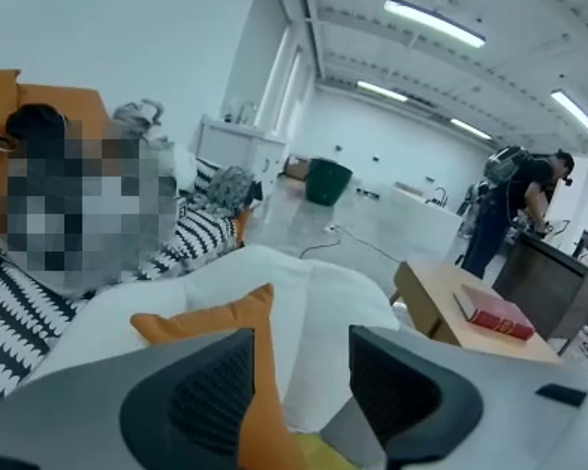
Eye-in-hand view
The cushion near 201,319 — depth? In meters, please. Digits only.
0.26

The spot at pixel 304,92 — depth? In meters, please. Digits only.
4.36

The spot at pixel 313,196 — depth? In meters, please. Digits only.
3.42

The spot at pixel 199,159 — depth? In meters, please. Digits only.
1.07

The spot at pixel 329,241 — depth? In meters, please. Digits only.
2.16

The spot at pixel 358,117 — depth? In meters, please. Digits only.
4.63

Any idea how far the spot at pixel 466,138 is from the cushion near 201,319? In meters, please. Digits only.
6.32

